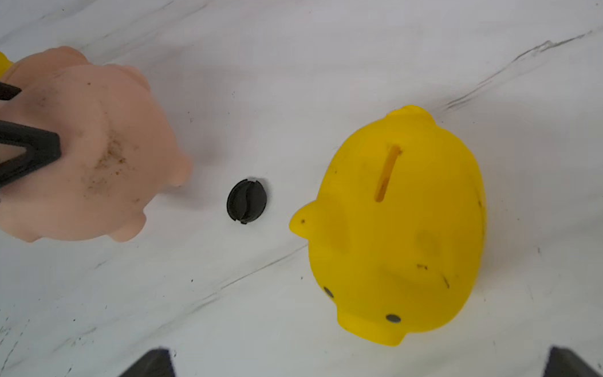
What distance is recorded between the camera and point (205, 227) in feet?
1.158

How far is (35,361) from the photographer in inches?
15.01

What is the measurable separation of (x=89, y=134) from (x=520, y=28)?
31.9 cm

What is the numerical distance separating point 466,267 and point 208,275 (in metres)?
0.221

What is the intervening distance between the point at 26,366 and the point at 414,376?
33.8 centimetres

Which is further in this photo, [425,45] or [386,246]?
[425,45]

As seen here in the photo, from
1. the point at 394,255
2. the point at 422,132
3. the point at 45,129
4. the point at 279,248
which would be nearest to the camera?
the point at 394,255

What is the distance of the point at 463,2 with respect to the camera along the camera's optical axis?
12.46 inches

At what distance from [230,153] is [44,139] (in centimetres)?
16.1

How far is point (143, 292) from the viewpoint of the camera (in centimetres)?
35.8

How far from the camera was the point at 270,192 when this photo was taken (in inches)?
13.26

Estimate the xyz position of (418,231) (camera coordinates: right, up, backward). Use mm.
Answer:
(54, -18, -172)

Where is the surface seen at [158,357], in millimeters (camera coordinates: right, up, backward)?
(-33, -37, -101)

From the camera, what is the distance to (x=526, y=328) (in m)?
0.227

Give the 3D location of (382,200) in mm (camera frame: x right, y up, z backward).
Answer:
(40, -5, -185)

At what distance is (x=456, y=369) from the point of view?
0.237 m

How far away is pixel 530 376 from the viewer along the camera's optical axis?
21.9 centimetres

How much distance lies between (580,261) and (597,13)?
185mm

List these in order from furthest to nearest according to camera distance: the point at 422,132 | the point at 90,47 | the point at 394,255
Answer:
1. the point at 90,47
2. the point at 422,132
3. the point at 394,255

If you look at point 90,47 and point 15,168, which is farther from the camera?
point 90,47

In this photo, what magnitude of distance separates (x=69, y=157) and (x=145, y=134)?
4.4cm

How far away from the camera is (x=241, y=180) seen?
0.354 m
